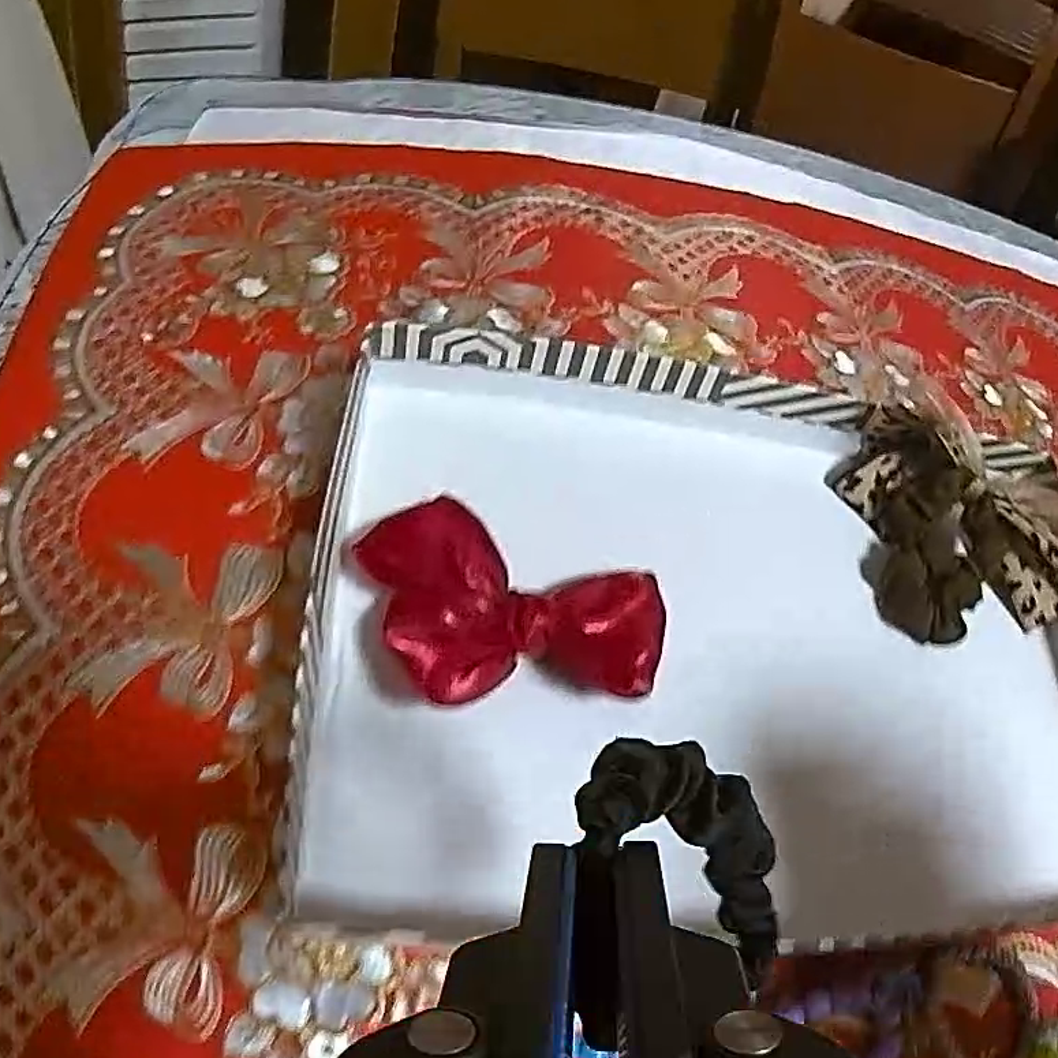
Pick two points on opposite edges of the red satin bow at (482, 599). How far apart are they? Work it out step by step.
Real size ~ 9.9 cm
Opposite edges: (381, 604), (659, 591)
Apparent size = sqrt((659 - 381)**2 + (604 - 591)**2) = 278 px
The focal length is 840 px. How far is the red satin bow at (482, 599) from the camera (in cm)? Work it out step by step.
Depth = focal length * real size / apparent size = 840 * 9.9 / 278 = 29.9 cm
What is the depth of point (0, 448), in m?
0.276
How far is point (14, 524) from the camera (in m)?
0.265
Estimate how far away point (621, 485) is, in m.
0.338
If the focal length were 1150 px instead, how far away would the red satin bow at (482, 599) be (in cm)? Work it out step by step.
Depth = focal length * real size / apparent size = 1150 * 9.9 / 278 = 41.0 cm
